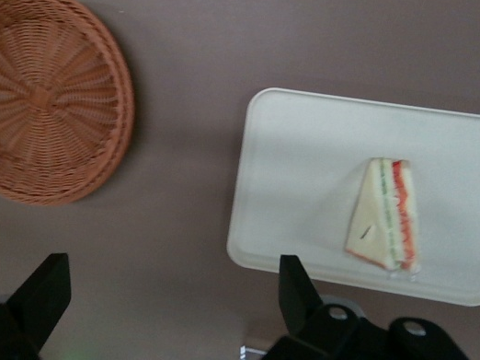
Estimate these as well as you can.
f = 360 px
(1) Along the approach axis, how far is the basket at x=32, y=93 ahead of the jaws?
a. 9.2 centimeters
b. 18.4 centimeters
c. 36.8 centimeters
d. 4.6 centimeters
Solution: c
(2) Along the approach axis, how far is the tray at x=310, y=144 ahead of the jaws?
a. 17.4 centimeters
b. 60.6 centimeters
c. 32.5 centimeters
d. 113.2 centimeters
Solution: c
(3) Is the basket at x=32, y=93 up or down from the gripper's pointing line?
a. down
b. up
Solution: b
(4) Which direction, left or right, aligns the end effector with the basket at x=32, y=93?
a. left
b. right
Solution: a
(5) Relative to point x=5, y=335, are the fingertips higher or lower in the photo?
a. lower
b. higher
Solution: b
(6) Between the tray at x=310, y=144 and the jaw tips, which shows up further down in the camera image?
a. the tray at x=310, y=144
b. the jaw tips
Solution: b
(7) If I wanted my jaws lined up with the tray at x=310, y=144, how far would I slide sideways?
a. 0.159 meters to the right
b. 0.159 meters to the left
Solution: a
